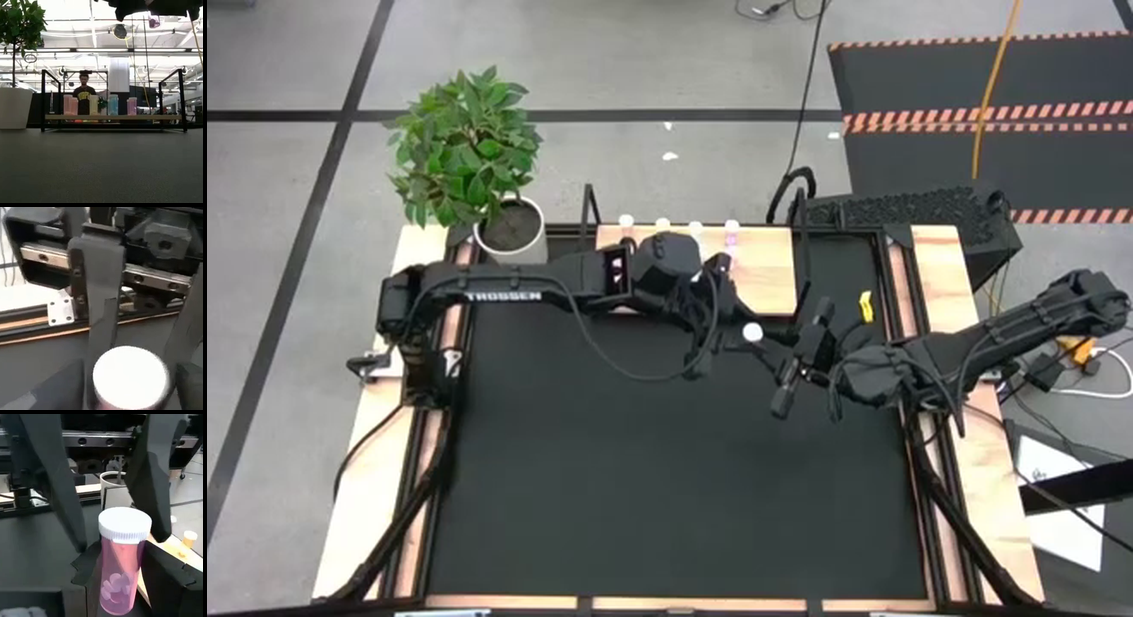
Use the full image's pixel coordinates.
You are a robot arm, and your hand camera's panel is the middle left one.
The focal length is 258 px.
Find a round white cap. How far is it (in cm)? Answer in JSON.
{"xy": [129, 376], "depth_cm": 9.4}
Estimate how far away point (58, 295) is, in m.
0.571
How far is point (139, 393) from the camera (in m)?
0.090
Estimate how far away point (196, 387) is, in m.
0.085
